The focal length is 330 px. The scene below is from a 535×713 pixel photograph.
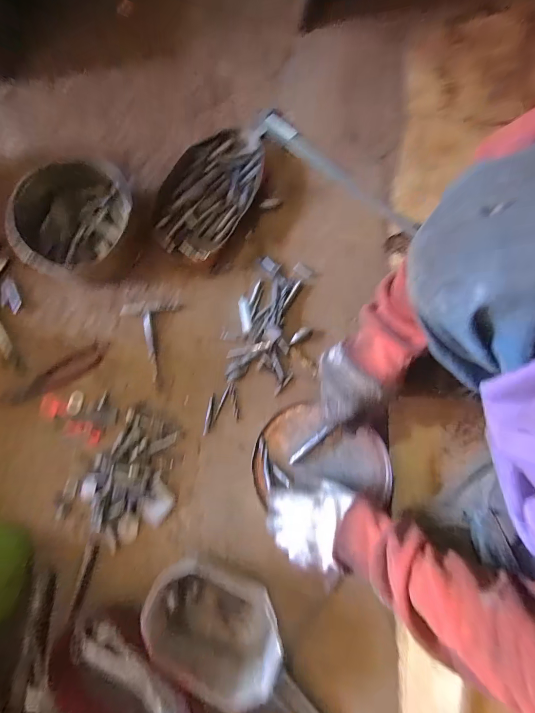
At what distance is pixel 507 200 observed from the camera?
0.17m

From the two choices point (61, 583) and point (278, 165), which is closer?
point (61, 583)

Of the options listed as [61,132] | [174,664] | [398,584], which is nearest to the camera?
[398,584]

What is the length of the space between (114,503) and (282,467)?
0.26m

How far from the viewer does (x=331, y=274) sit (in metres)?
0.57

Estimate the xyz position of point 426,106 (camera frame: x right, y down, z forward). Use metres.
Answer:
(0.304, -0.480, 0.595)

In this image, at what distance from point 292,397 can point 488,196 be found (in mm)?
400

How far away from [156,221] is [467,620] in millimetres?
630

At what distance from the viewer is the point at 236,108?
60.5 centimetres

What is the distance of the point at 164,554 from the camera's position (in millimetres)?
522

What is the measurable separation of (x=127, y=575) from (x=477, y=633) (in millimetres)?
444

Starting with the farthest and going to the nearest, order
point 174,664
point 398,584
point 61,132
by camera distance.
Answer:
point 61,132, point 174,664, point 398,584

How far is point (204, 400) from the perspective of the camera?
1.805 feet

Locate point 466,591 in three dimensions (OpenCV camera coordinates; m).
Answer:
(0.175, 0.205, 0.319)

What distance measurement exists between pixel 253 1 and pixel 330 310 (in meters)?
0.75

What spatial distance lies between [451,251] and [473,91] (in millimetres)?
686

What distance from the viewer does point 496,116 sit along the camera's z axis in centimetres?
61.3

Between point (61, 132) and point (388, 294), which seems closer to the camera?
point (388, 294)

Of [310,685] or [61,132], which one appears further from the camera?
[61,132]

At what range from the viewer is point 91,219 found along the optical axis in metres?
0.52

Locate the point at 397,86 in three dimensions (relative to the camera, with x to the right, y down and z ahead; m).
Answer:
(0.246, -0.514, 0.582)

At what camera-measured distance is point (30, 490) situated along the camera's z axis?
0.52 meters

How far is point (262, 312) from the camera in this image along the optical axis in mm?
557
